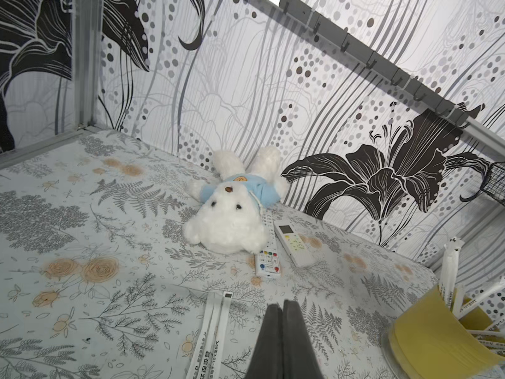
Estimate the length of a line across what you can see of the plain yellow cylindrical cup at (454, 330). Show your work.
Actual span ≈ 17.1 cm
Endpoints: (395, 358), (488, 315)
Span in the image = √((488 − 395)² + (358 − 315)²) = 102 px
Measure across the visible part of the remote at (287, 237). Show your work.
Actual span ≈ 12.5 cm
Endpoints: (277, 221), (307, 266)
Span in the image = √((307 − 277)² + (266 − 221)²) = 54 px
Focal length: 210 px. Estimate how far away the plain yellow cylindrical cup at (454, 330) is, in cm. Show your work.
Distance = focal length × actual span ÷ span in the image = 210 × 17.1 ÷ 102 = 35.2 cm
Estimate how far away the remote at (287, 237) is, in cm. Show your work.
Distance = focal length × actual span ÷ span in the image = 210 × 12.5 ÷ 54 = 48.6 cm
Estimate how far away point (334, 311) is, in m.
0.426
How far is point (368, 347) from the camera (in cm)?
39.5
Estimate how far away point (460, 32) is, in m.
0.484
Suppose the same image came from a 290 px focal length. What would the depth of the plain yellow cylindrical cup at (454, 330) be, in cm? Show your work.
Distance = focal length × actual span ÷ span in the image = 290 × 17.1 ÷ 102 = 48.6 cm
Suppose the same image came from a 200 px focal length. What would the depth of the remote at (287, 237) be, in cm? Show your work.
Distance = focal length × actual span ÷ span in the image = 200 × 12.5 ÷ 54 = 46.3 cm
